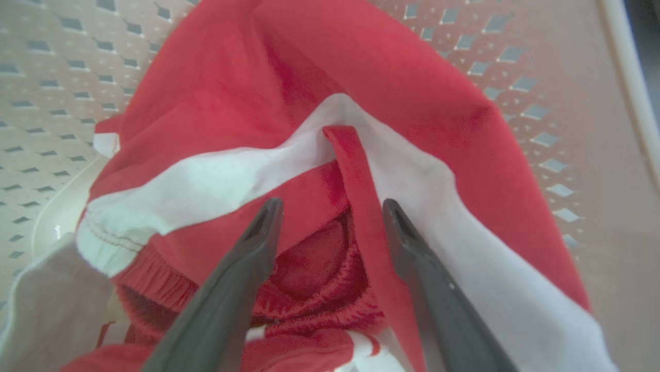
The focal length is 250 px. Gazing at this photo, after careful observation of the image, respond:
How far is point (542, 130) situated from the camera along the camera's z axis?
0.332 feet

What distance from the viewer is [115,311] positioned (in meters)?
0.15

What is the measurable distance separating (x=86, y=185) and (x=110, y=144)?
0.126 feet

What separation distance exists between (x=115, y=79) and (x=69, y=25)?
37 mm

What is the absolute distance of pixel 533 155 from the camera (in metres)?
0.11

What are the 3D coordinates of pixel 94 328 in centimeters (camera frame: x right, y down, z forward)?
(-13.9, 7.7, 14.0)

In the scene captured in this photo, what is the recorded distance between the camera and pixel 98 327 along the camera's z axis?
0.468 ft

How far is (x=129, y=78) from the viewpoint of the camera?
110mm

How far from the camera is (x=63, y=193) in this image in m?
0.14

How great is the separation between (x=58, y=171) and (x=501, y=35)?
22.0 cm

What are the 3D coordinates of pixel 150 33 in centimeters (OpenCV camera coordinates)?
(-7.2, -6.5, 9.6)

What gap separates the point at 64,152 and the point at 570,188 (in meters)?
0.24

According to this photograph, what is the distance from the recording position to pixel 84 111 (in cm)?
10.9

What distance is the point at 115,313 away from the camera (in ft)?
0.50

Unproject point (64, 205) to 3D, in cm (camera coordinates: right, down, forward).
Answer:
(-16.1, 0.5, 14.4)

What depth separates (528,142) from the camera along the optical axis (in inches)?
4.21
